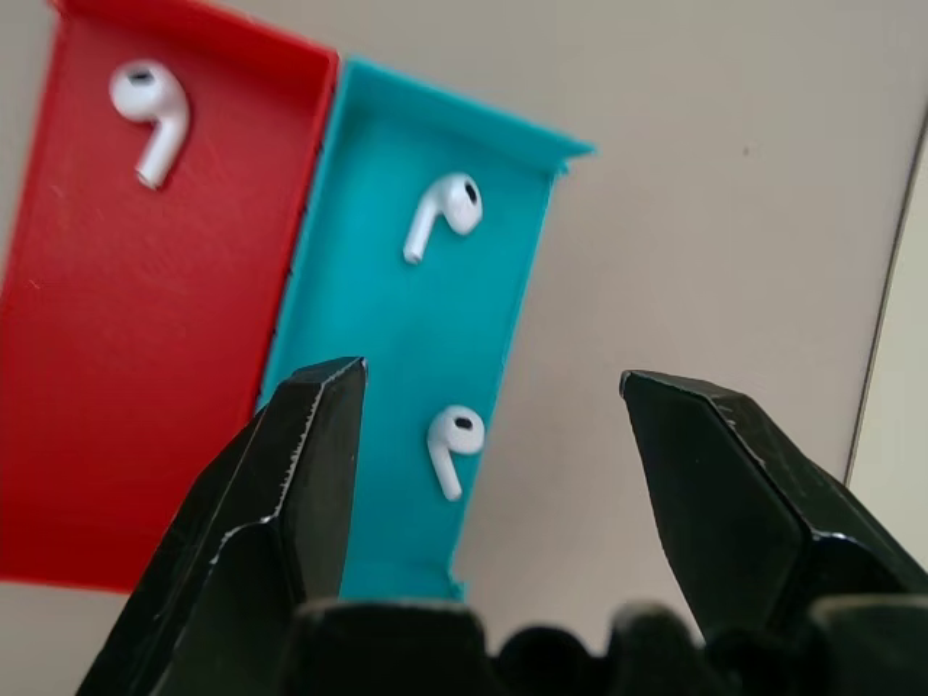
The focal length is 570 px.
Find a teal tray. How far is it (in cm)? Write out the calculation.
Location: (429, 325)
Edges: (281, 307), (503, 371)
Size in pixels = √((503 − 281)² + (371 − 307)²) = 231 px
Physical size ≈ 7.6 cm
Distance from the camera = focal length × physical size ÷ size in pixels = 570 × 7.6 ÷ 231 = 18.8 cm
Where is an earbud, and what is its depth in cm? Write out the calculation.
Location: (147, 93)
Edges: (135, 61), (171, 165)
Size in pixels = √((171 − 135)² + (165 − 61)²) = 110 px
Physical size ≈ 2.9 cm
Distance from the camera = focal length × physical size ÷ size in pixels = 570 × 2.9 ÷ 110 = 15.0 cm
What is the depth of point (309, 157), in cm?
16.8
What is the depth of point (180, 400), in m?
0.174
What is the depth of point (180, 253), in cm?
17.0
